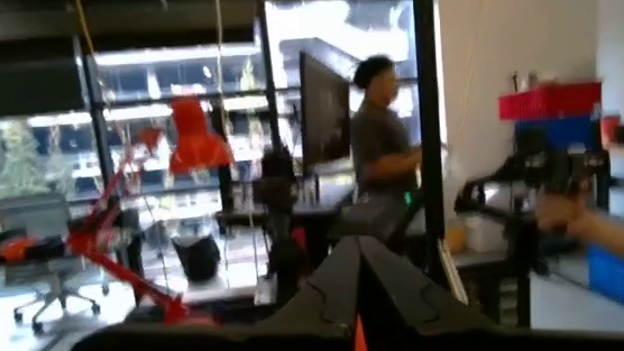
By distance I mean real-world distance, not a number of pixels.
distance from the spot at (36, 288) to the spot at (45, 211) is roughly two feet
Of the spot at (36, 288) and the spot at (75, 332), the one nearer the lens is the spot at (75, 332).
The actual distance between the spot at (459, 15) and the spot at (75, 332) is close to thirteen feet.
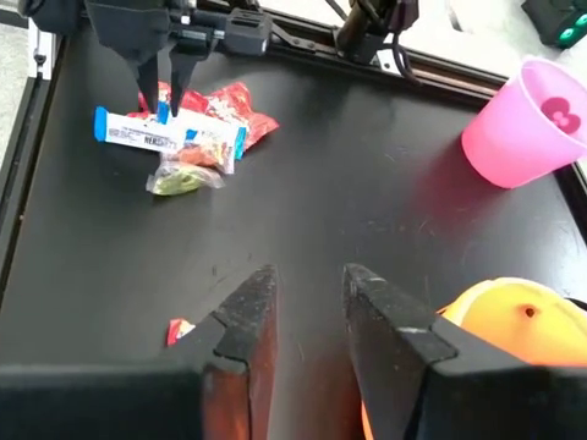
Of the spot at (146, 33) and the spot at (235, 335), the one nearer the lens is the spot at (235, 335).
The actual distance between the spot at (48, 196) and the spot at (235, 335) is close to one foot.
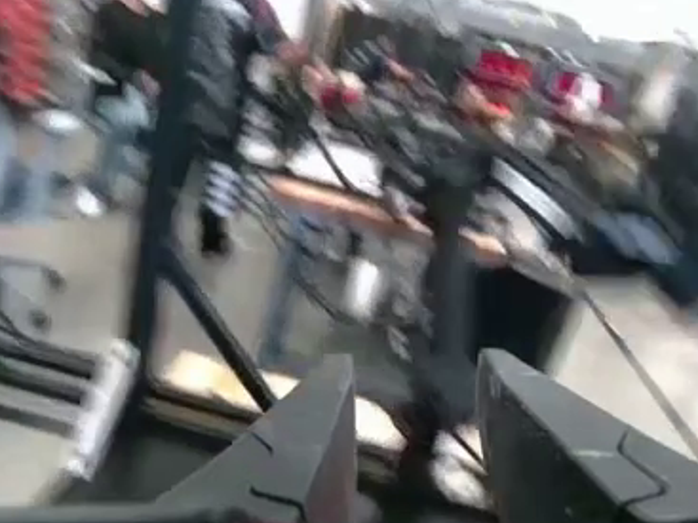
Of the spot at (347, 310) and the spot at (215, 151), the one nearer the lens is the spot at (215, 151).
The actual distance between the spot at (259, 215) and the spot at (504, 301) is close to four feet.
